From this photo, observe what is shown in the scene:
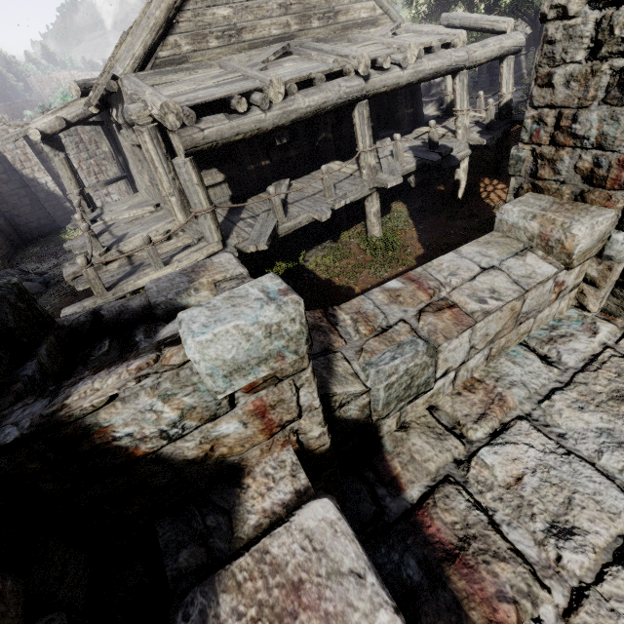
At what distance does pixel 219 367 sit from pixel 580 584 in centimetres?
264

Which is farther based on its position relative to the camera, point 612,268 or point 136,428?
point 612,268

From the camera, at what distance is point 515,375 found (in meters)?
3.14

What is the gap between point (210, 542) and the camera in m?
1.40

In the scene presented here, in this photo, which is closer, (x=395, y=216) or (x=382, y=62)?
(x=382, y=62)

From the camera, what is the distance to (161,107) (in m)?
5.39

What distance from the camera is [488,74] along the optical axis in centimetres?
2497

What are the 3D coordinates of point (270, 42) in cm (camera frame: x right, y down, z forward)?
(-108, -701, 811)

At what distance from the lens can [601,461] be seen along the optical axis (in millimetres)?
2439

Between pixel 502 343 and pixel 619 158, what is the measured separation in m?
1.90

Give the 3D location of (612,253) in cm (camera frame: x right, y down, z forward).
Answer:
(298, -57, 309)

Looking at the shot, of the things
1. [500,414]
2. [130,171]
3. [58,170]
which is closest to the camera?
[500,414]

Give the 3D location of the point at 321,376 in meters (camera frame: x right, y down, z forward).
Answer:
(0.07, 0.47, 2.24)

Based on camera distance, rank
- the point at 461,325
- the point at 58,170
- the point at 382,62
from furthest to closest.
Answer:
the point at 58,170, the point at 382,62, the point at 461,325

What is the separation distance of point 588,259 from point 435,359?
2.02 metres

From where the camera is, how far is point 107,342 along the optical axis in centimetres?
185

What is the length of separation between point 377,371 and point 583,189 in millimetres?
2837

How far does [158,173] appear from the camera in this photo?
7.43 metres

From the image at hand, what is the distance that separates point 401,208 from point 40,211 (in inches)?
879

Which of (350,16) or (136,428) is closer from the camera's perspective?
(136,428)

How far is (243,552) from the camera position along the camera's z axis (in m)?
1.35

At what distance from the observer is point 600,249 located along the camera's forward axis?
311 centimetres

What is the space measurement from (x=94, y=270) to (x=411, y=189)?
1159cm
